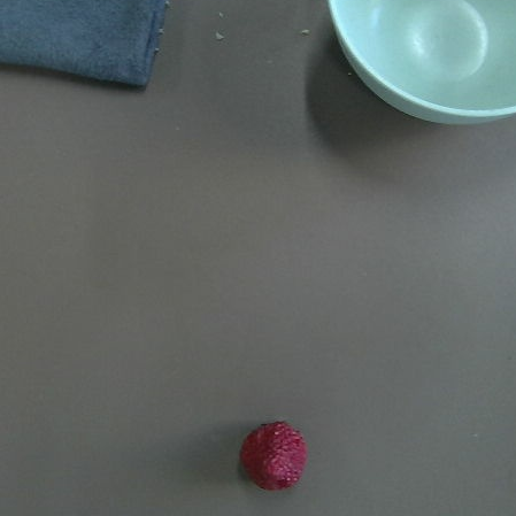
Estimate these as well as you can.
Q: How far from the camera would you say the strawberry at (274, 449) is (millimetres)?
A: 244
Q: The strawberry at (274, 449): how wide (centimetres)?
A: 3.1
